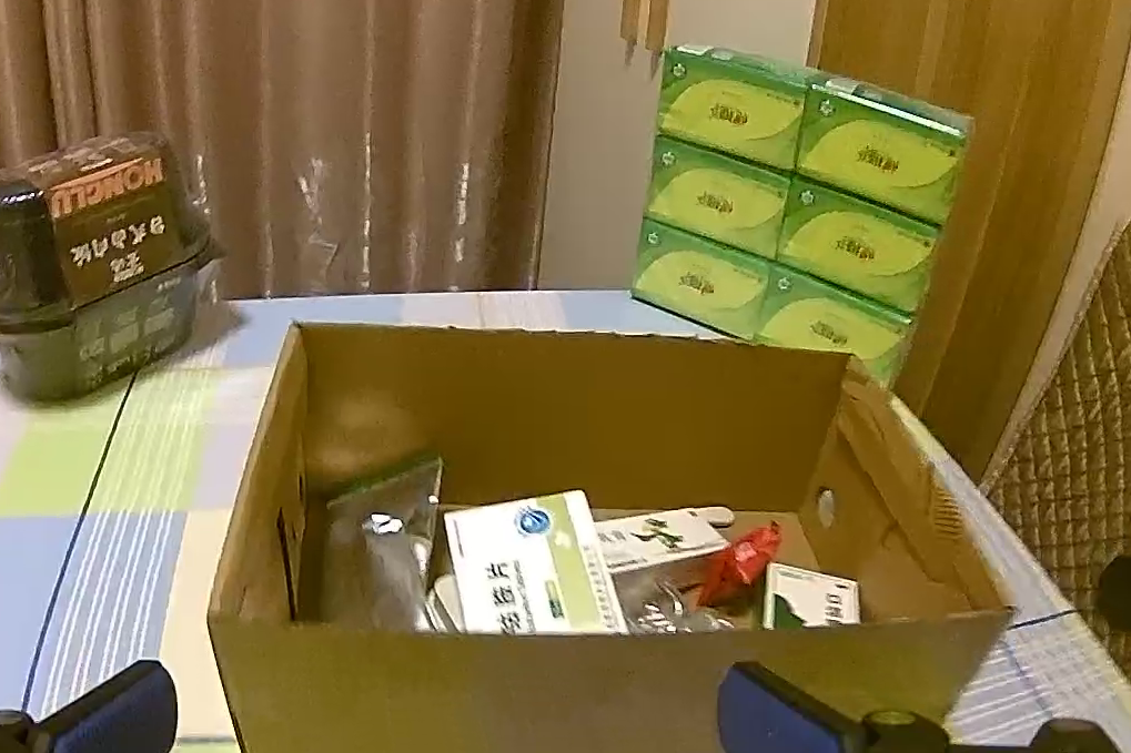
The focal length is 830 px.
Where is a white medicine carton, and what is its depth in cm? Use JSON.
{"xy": [536, 566], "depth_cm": 37.8}
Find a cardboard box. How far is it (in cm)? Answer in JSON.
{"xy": [611, 703], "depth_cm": 30.3}
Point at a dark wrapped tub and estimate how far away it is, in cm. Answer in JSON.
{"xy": [87, 282], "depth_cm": 52.5}
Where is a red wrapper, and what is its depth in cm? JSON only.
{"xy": [737, 561], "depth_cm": 43.9}
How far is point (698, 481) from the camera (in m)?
0.50
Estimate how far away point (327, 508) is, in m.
0.49
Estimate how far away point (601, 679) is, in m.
0.29
